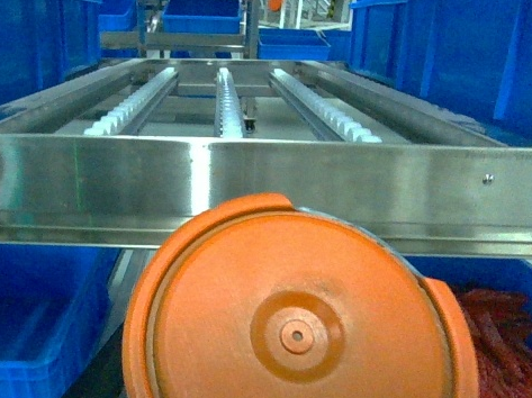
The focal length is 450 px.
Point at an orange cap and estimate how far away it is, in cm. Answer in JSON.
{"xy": [287, 344], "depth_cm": 6.3}
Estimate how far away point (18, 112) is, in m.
0.459
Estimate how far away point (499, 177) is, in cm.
36.2
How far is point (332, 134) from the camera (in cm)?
58.3
